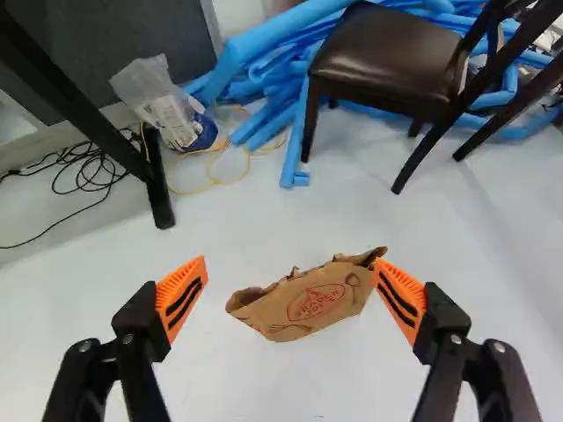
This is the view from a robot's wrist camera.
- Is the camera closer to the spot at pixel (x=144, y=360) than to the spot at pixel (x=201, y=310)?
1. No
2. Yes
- 2
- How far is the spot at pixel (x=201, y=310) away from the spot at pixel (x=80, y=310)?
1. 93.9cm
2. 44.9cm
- 2
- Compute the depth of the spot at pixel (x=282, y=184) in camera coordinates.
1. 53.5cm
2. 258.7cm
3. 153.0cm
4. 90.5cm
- 4
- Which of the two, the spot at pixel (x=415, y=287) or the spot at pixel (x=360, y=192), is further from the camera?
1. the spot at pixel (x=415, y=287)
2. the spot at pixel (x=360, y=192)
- 2
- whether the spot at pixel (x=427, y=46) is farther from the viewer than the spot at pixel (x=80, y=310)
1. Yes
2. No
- 2
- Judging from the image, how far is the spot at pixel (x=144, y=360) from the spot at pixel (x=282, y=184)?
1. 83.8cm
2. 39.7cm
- 1
